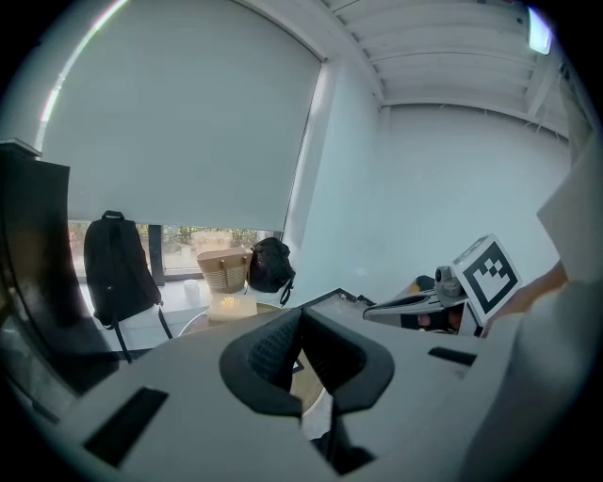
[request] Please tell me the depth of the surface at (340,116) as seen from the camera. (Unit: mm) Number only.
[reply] 1027
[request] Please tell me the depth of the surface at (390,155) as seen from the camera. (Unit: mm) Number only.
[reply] 1559
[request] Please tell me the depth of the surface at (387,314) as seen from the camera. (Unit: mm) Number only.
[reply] 153
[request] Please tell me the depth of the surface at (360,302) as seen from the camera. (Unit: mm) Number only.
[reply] 1821
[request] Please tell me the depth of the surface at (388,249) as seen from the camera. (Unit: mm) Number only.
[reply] 1618
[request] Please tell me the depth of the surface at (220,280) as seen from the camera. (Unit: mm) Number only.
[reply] 778
